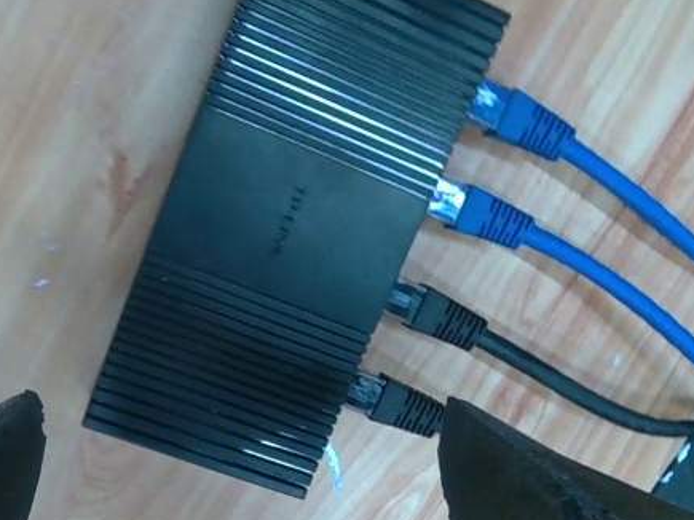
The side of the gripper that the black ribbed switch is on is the right.
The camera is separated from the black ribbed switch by 7.0in.
